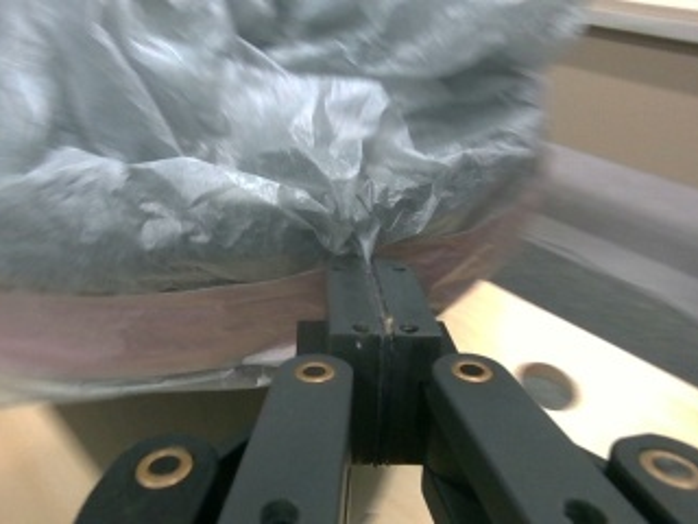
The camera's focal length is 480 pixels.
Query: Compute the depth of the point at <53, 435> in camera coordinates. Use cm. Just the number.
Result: 34.2
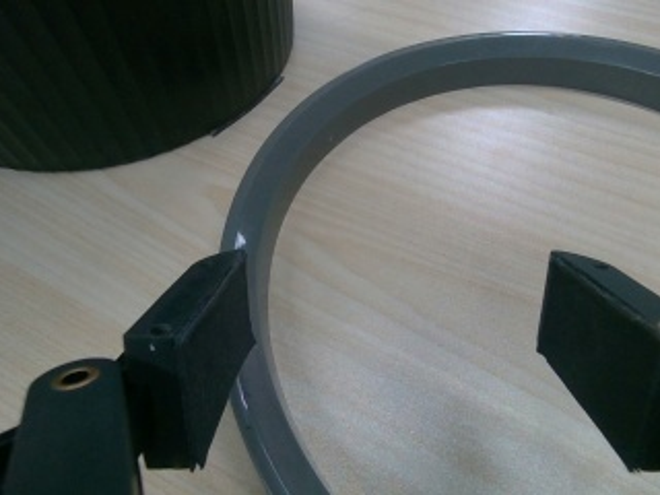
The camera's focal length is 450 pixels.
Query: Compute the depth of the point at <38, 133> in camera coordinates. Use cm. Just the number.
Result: 18.4
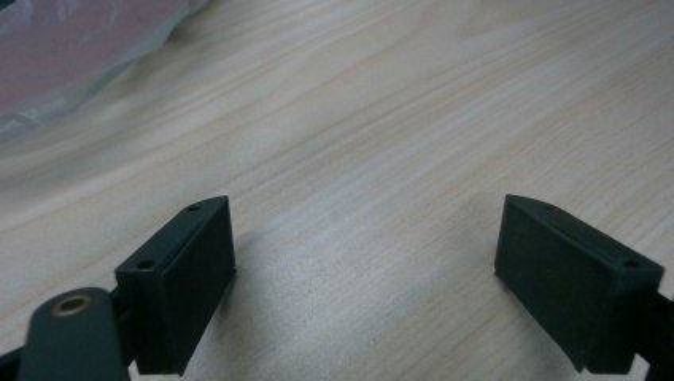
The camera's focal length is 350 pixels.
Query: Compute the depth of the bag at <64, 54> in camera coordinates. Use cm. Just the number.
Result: 15.5
